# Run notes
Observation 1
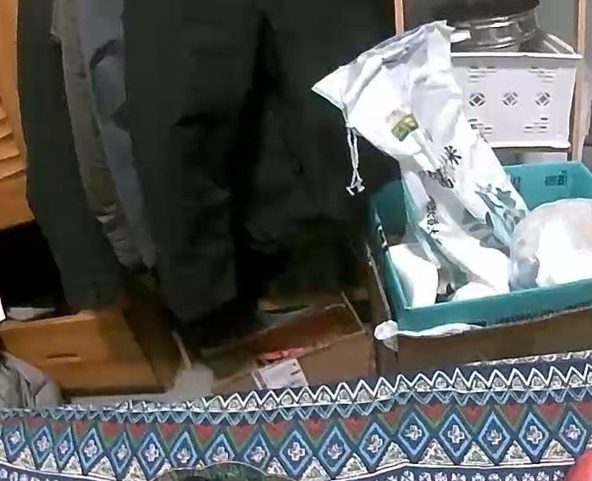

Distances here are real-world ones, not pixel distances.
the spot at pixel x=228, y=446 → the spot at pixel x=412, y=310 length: 25.5 cm
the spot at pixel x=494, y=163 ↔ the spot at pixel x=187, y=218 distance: 43.6 cm
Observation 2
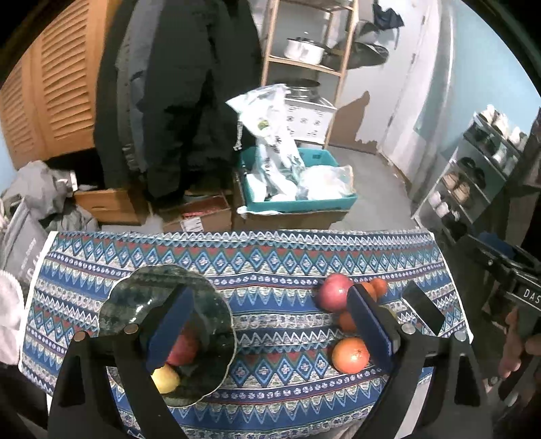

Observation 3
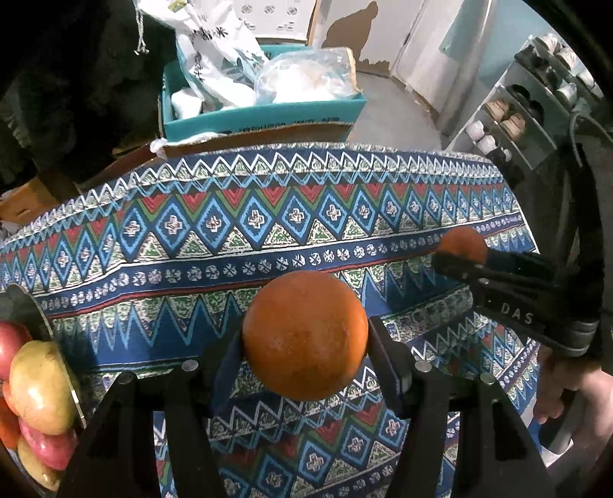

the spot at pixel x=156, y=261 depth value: 15.3 cm
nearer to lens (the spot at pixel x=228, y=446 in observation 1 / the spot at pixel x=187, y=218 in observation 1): The spot at pixel x=228, y=446 in observation 1
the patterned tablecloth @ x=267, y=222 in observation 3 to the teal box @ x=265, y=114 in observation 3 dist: 21.4 cm
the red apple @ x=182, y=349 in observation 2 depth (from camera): 24.3 cm
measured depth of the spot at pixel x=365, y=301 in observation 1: 88.7 cm
